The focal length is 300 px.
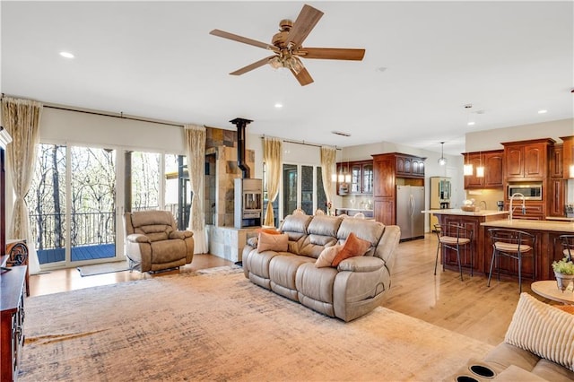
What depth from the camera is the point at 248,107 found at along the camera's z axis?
533 cm

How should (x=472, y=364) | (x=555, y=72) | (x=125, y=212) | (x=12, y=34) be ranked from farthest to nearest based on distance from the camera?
(x=125, y=212) → (x=555, y=72) → (x=12, y=34) → (x=472, y=364)

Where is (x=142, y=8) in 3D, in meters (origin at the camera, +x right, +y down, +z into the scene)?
(-1.18, -1.48, 2.45)

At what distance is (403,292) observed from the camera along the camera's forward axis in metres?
4.03

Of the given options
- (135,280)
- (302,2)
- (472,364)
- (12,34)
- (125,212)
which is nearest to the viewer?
(472,364)

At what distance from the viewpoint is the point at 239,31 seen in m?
2.84

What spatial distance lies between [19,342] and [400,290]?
13.1ft

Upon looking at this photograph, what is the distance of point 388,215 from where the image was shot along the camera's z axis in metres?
8.32

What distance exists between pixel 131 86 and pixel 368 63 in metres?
3.23

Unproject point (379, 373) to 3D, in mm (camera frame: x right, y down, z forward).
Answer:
(687, 1351, 2232)

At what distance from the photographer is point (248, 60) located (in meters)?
3.43

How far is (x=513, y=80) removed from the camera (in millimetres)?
3967

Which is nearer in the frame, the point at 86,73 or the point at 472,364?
the point at 472,364

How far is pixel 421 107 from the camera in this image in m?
5.25

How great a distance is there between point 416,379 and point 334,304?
1.02 meters

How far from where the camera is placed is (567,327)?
1.50 metres

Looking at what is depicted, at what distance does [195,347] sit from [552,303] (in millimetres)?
4195

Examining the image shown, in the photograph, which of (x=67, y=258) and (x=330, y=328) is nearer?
(x=330, y=328)

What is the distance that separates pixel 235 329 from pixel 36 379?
1.51 meters

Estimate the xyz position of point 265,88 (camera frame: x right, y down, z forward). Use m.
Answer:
(-0.30, -1.48, 4.34)

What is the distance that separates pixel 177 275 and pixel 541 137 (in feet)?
24.9

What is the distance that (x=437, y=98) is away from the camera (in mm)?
4746

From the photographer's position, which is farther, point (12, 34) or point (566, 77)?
point (566, 77)
